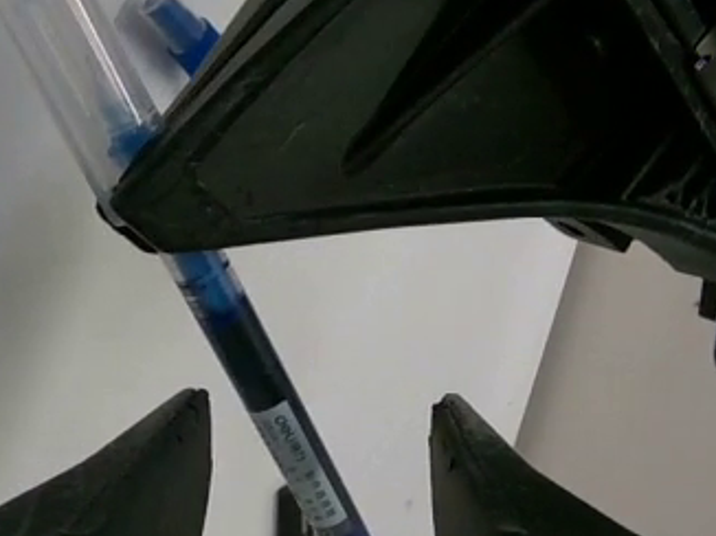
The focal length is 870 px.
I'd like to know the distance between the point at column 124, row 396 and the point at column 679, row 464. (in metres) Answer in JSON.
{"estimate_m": 0.469}

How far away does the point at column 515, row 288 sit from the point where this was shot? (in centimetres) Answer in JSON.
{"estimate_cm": 69.3}

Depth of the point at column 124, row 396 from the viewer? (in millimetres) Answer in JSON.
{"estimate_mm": 391}

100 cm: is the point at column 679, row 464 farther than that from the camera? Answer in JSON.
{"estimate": false}

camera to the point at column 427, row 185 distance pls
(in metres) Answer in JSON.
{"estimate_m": 0.145}

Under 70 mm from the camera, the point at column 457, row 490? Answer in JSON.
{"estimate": false}

